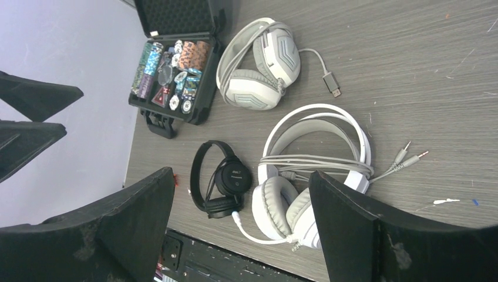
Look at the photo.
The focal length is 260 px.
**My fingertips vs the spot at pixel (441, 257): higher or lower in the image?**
higher

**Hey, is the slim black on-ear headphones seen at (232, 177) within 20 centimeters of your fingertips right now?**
no

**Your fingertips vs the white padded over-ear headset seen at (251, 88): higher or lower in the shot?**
lower

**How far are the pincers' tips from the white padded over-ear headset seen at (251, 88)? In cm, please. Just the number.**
31.1

